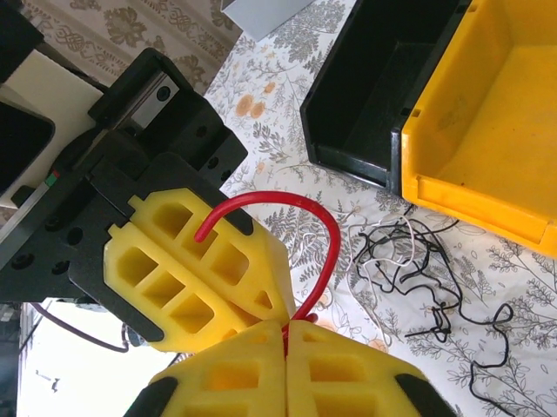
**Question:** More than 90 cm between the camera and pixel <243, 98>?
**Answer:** Nope.

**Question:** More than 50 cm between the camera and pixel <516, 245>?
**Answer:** Nope.

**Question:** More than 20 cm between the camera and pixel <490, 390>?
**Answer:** Yep.

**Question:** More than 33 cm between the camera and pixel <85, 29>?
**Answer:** Yep.

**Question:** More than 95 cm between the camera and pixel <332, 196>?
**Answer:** Nope.

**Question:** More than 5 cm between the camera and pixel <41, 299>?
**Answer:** Yep.

